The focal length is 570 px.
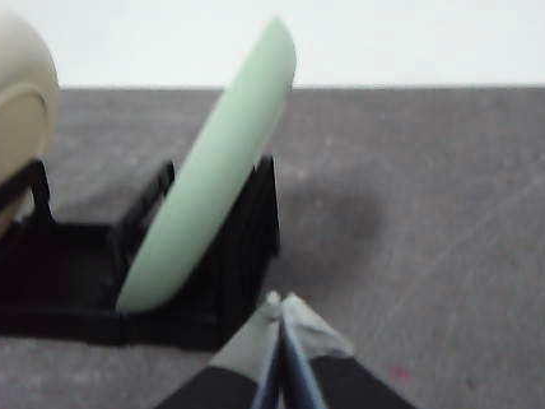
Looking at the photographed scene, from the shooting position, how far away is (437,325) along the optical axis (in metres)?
0.347

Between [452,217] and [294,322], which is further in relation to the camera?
[452,217]

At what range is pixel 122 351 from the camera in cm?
34.7

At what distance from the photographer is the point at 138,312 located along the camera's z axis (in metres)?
0.312

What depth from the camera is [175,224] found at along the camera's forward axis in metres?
0.257

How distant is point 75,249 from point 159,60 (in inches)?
16.59

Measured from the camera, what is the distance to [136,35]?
78.4cm

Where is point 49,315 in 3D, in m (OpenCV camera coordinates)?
(-0.135, 0.067, 0.352)

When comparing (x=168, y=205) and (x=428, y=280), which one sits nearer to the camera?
(x=168, y=205)

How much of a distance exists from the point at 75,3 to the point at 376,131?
1.488ft

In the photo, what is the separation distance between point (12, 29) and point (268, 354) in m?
0.304

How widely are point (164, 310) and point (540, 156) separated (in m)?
0.384

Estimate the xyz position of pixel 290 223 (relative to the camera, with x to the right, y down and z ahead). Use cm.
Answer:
(1.5, 1.6, 46.4)

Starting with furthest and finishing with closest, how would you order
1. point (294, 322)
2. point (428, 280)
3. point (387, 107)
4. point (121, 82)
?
point (121, 82) > point (387, 107) > point (428, 280) > point (294, 322)

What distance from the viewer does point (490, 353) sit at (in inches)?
12.71

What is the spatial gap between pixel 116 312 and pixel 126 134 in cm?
35.8

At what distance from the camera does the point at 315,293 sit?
0.382 m

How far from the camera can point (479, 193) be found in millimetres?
484

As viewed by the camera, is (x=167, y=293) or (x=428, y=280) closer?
(x=167, y=293)

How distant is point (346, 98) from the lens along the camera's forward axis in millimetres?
715

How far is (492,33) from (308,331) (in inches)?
26.63

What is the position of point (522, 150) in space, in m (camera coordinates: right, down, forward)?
(0.239, -0.051, 0.547)

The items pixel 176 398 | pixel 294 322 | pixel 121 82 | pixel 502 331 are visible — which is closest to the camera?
pixel 176 398
